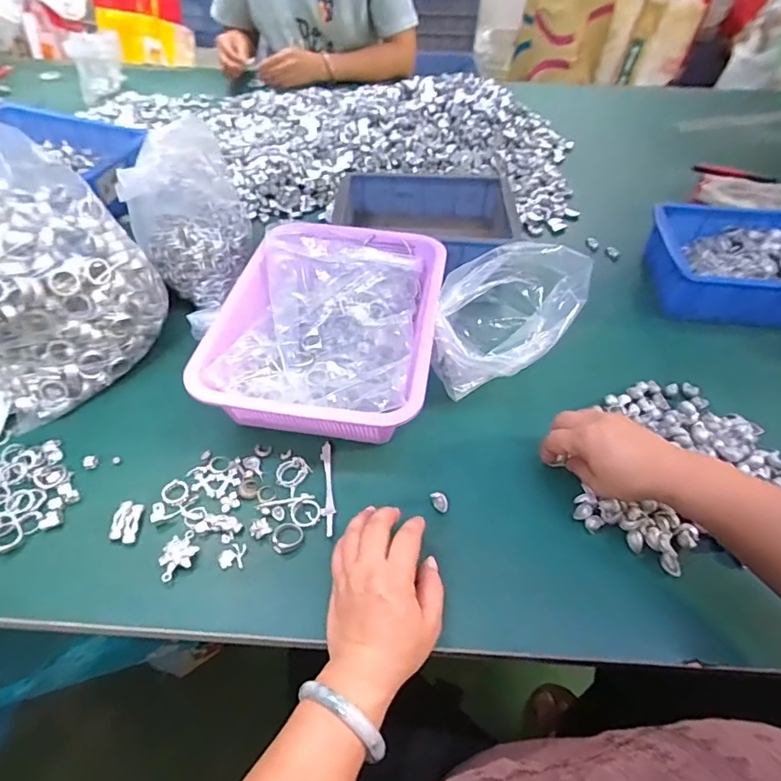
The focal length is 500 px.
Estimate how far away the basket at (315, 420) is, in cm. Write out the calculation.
Opposite edges: (187, 361), (426, 395)
Physical size ≈ 27.0 cm
Size in the image = √((426 - 187)² + (395 - 361)²) = 241 px
Depth = focal length × physical size / size in the image = 500 × 27.0 / 241 = 56.0 cm
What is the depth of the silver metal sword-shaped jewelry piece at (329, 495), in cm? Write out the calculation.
Opposite edges: (326, 441), (330, 538)
Physical size ≈ 9.2 cm
Size in the image = √((330 - 326)² + (538 - 441)²) = 97 px
Depth = focal length × physical size / size in the image = 500 × 9.2 / 97 = 47.4 cm
